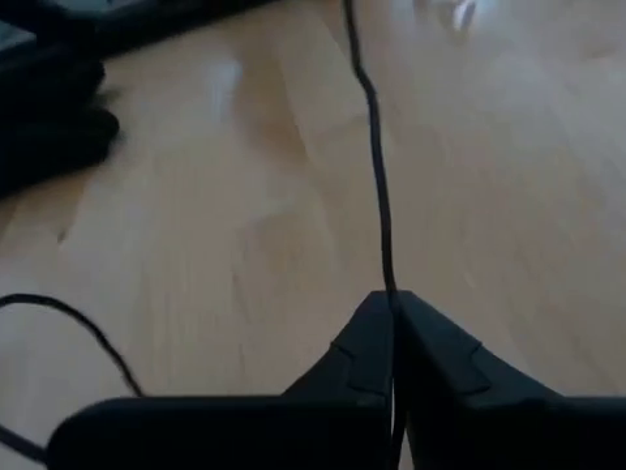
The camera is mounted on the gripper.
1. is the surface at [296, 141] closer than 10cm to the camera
no
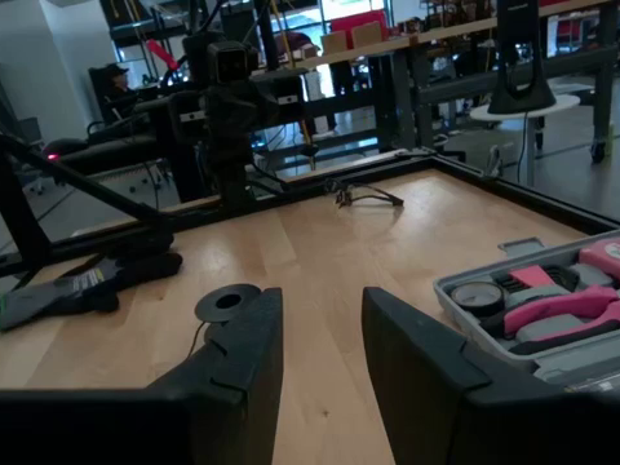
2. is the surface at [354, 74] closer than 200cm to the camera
no
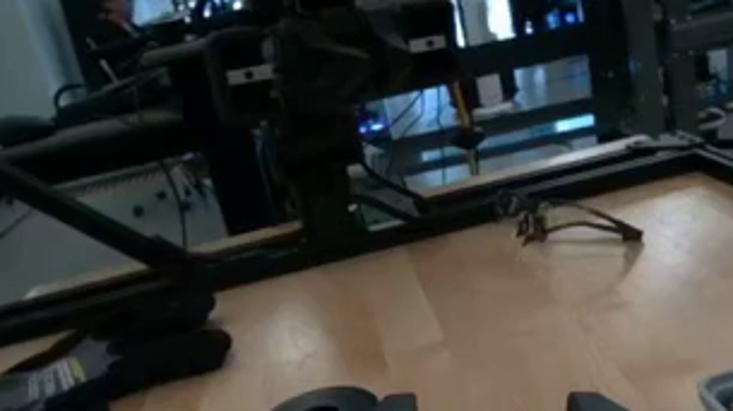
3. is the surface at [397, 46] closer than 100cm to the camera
yes
